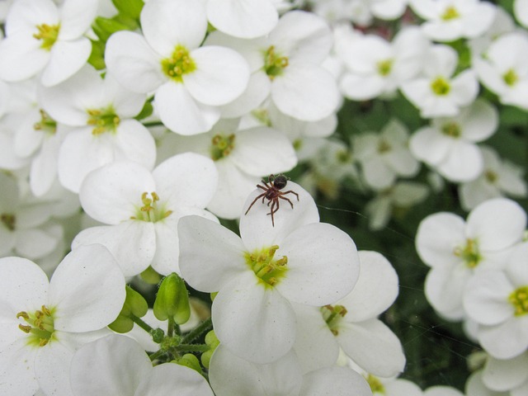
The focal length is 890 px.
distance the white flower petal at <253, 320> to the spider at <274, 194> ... 13 millimetres
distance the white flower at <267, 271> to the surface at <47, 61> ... 46 millimetres
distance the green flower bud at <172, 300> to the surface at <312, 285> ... 15 millimetres
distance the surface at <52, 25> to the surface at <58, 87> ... 10 millimetres
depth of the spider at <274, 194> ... 90 millimetres
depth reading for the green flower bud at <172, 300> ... 93 millimetres
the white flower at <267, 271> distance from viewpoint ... 88 millimetres
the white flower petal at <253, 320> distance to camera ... 86 millimetres
